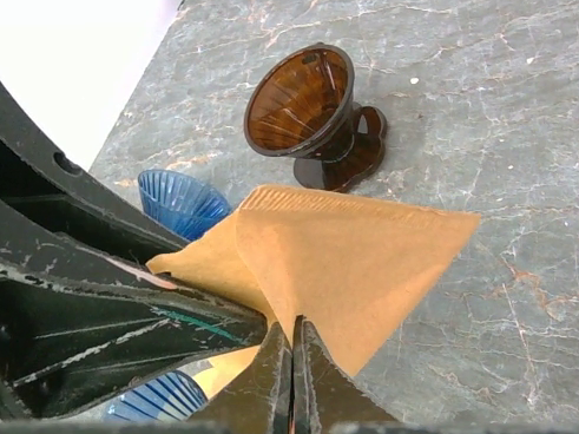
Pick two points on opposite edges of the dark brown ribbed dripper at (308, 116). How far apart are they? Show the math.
Actual size ≈ 12.4 cm
Endpoints: (277, 64), (350, 186)
Size in the image = √((350 − 277)² + (186 − 64)²) = 142 px
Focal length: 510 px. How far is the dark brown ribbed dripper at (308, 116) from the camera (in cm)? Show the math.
Distance from the camera = focal length × actual size ÷ size in the image = 510 × 12.4 ÷ 142 = 44.5 cm
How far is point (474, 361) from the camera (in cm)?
34.2
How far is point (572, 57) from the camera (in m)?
0.38
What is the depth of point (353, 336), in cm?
15.7
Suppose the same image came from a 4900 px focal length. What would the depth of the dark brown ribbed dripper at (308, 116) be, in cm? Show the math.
Distance from the camera = focal length × actual size ÷ size in the image = 4900 × 12.4 ÷ 142 = 427.9 cm
